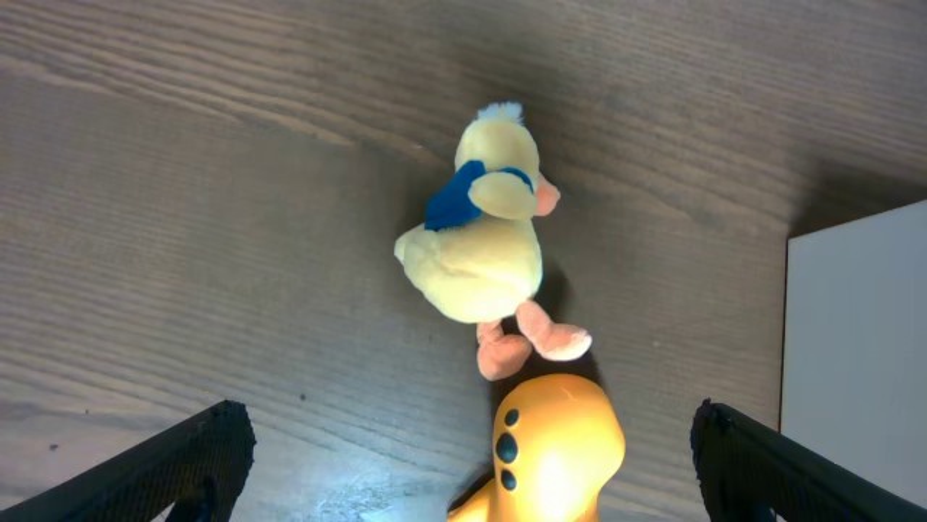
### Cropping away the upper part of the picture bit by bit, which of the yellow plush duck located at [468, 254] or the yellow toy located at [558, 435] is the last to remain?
the yellow toy

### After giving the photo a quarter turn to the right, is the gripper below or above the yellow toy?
above

